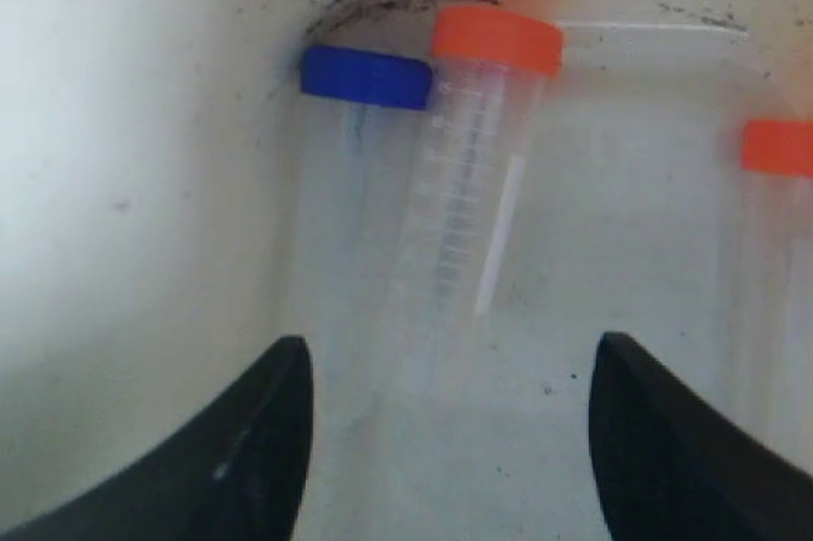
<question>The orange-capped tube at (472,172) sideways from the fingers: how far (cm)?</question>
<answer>Right 0.7 centimeters</answer>
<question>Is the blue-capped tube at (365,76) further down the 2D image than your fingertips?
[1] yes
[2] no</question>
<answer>2</answer>
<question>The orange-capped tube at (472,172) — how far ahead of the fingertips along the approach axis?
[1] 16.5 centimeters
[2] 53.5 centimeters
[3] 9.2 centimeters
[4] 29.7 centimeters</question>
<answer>3</answer>
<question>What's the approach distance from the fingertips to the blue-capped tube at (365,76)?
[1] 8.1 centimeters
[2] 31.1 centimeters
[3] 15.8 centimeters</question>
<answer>1</answer>
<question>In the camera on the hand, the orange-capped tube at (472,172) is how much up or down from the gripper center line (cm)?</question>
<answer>Up 0.8 centimeters</answer>
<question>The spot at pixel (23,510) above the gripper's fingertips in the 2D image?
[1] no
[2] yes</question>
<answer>1</answer>
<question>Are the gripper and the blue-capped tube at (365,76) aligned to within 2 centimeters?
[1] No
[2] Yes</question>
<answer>1</answer>
